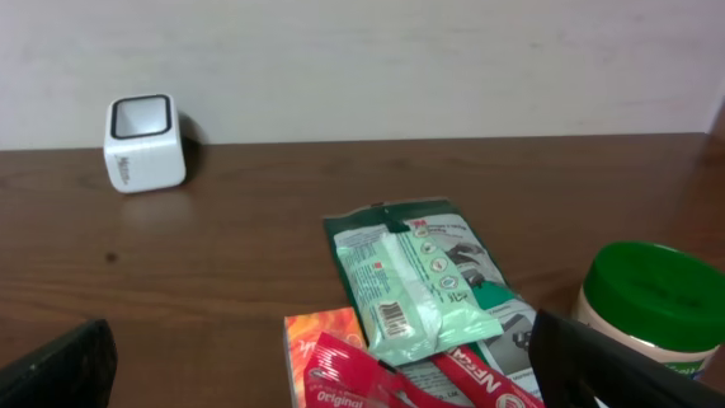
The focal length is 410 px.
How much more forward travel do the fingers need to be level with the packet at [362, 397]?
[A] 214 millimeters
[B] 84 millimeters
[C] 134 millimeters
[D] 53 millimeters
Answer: B
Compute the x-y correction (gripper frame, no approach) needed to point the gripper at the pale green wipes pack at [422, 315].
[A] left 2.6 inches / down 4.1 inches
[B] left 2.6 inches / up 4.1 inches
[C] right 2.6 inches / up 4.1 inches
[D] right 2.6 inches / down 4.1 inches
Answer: D
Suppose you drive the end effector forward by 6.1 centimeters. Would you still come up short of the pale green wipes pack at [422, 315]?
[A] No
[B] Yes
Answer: B
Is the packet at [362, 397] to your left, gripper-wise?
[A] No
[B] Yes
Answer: A
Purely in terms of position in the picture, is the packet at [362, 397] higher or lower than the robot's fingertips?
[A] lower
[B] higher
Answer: A
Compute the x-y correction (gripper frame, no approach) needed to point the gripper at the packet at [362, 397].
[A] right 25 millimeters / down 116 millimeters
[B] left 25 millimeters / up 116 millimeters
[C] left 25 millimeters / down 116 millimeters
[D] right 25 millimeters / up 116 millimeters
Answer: A
